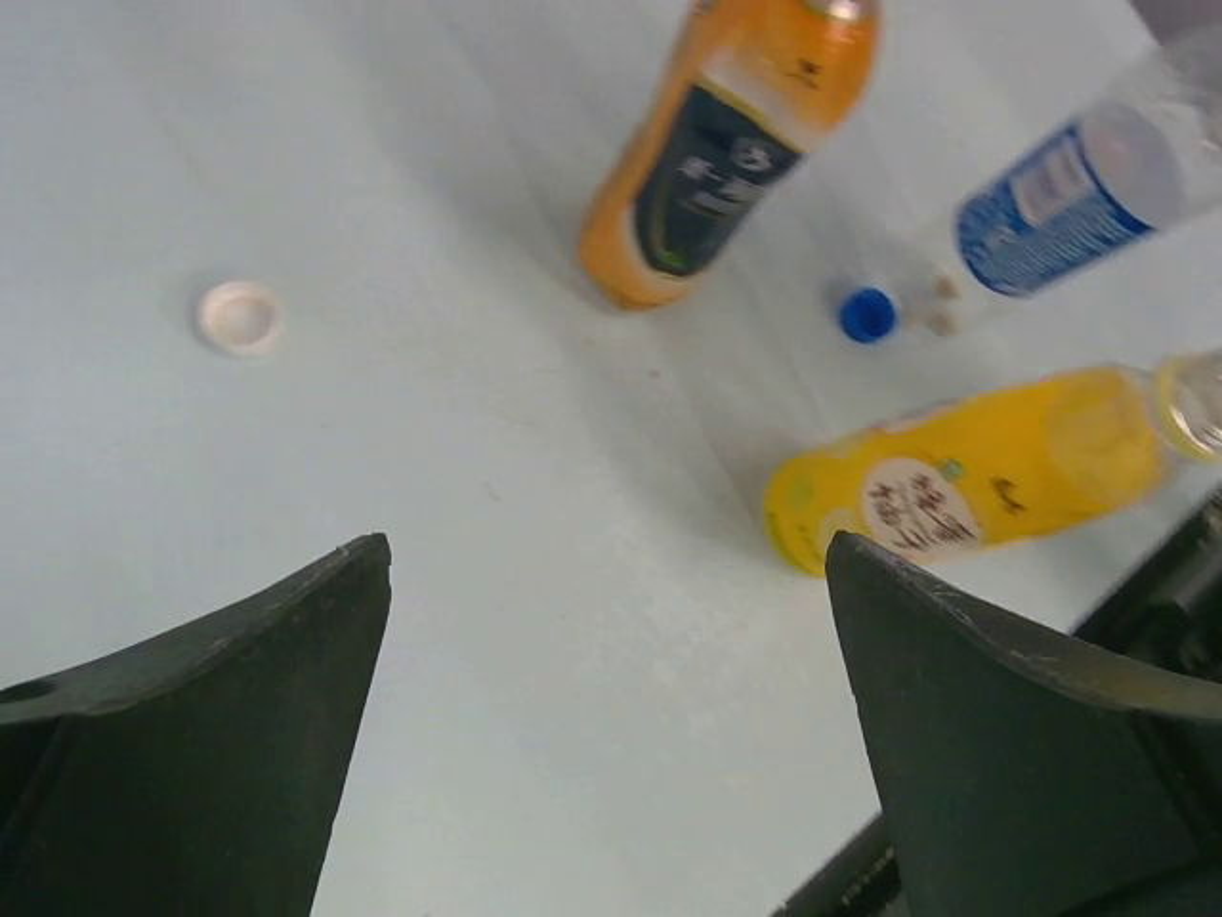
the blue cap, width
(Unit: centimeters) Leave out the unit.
3.4
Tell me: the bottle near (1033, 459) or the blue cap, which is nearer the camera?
bottle
